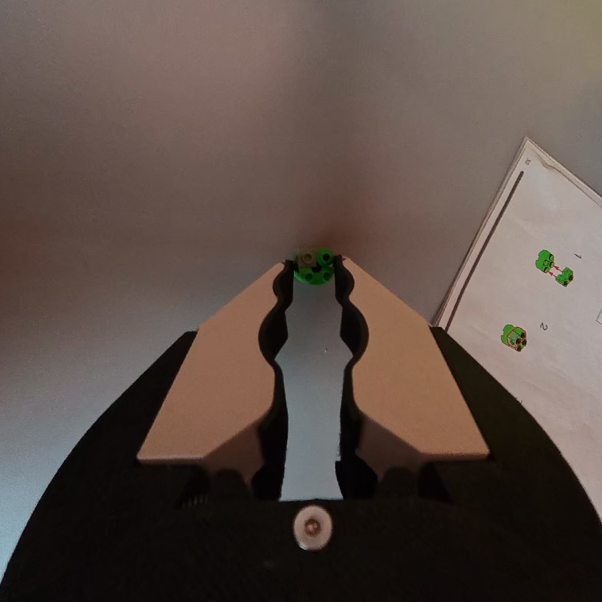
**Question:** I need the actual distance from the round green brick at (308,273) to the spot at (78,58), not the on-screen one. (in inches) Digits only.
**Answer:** 4.9

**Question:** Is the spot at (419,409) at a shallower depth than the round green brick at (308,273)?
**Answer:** Yep.

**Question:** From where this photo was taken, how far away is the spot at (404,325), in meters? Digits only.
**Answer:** 0.095

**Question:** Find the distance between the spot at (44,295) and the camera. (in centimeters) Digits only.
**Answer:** 14.2

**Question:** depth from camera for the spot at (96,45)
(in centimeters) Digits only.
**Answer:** 13.6

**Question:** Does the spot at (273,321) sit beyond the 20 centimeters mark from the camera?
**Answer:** Nope.

